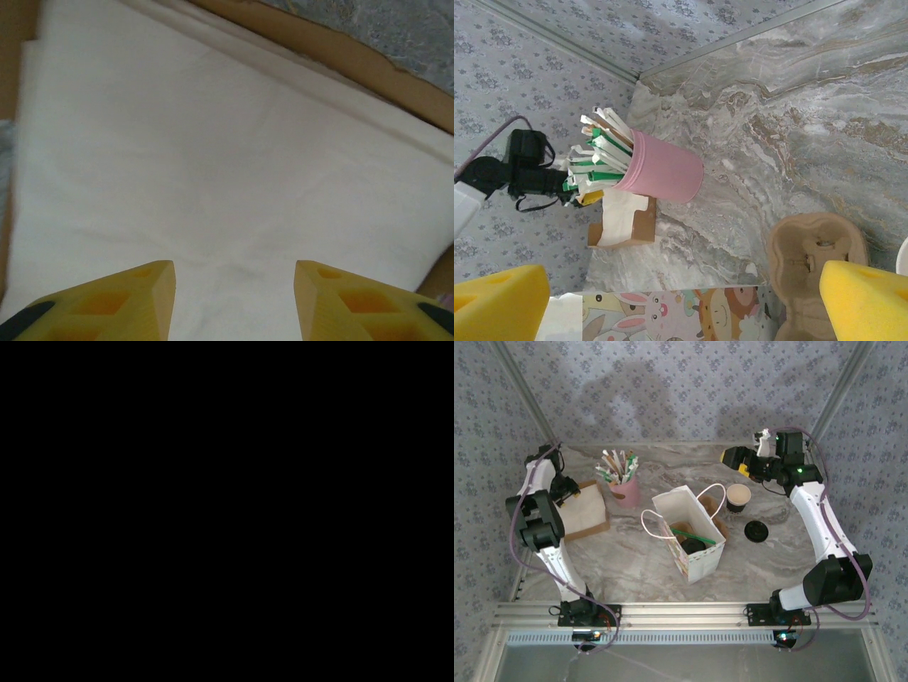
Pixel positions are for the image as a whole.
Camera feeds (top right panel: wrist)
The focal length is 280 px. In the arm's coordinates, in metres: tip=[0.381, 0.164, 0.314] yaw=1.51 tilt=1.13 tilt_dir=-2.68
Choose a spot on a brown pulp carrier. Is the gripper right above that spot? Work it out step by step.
Brown pulp carrier: at (815, 264)
Where the gripper would land: (902, 292)
Offset right in the image ≈ -0.075 m
Offset up in the image ≈ 0.034 m
Image right, in the arm's axes = (cos(yaw), sin(yaw)) = (cos(1.51), sin(1.51)) = (0.061, 0.998)
Image up, in the arm's axes = (-sin(yaw), cos(yaw)) = (-0.998, 0.061)
Move = offset right * image right + offset up * image up = -0.075 * (0.061, 0.998) + 0.034 * (-0.998, 0.061) = (-0.039, -0.073) m
New position = tip + move = (0.381, 0.164) + (-0.039, -0.073) = (0.342, 0.091) m
Distance to move = sqrt((-0.039)^2 + (-0.073)^2) = 0.083 m
Lined up (within 0.02 m)? 0.083 >= 0.02, so no
